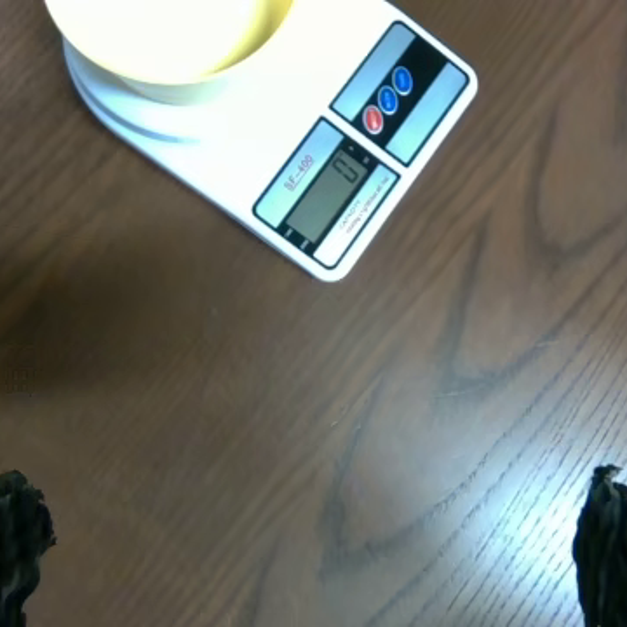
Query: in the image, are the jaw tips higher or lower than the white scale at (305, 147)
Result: Lower
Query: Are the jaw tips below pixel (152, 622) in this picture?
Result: Nope
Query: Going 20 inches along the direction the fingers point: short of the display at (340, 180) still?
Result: Nope
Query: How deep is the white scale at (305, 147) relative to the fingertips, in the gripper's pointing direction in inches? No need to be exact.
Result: 10 inches
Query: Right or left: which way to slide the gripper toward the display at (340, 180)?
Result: Right
